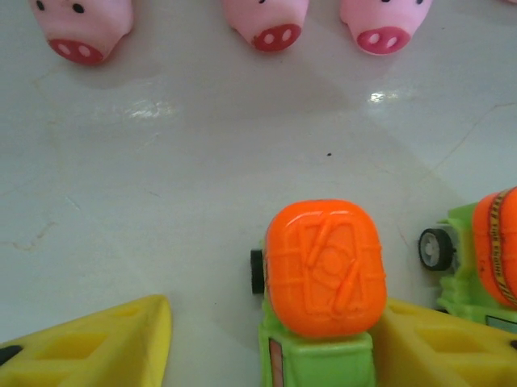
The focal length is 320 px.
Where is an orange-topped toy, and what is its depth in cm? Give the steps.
Pixel: (325, 284)
Edges: (318, 200), (330, 336)
Span in pixels = √((330 - 318)² + (336 - 200)²) = 137 px
Physical span ≈ 2.8 cm
Distance from the camera = focal length · physical span / span in pixels = 320 · 2.8 / 137 = 6.5 cm
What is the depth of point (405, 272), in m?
0.101
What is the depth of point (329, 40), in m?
0.121
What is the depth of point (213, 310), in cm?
9.6
